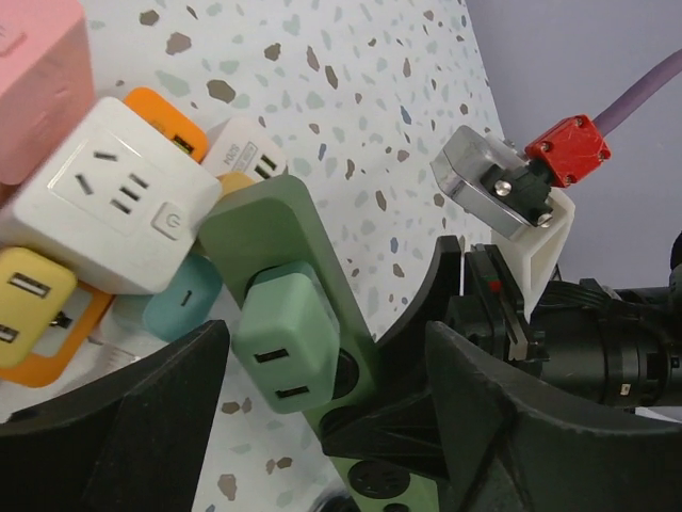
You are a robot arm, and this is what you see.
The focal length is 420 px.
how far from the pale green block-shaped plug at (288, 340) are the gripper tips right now 0.6 inches
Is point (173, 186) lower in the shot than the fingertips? no
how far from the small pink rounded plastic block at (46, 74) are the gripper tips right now 5.3 inches
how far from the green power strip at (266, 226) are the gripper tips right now 2.0 inches
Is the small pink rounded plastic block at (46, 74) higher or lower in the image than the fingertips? higher
